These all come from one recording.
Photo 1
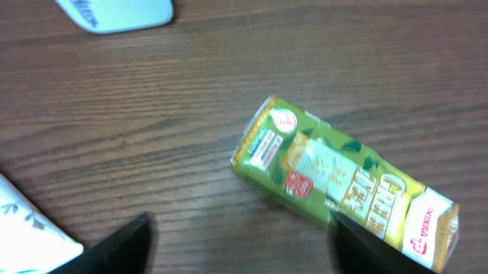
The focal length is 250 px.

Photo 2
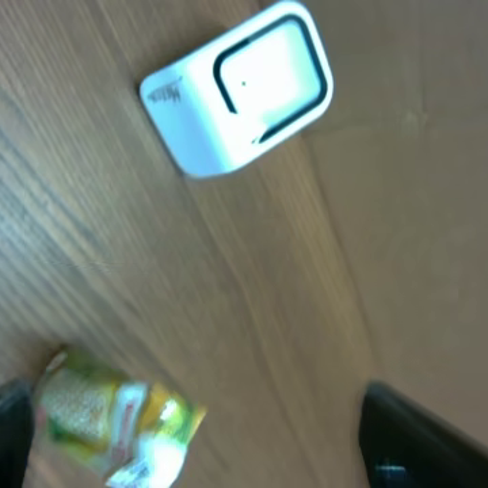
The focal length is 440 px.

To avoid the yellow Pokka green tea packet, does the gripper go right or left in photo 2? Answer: right
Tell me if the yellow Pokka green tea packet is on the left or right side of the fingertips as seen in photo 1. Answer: right
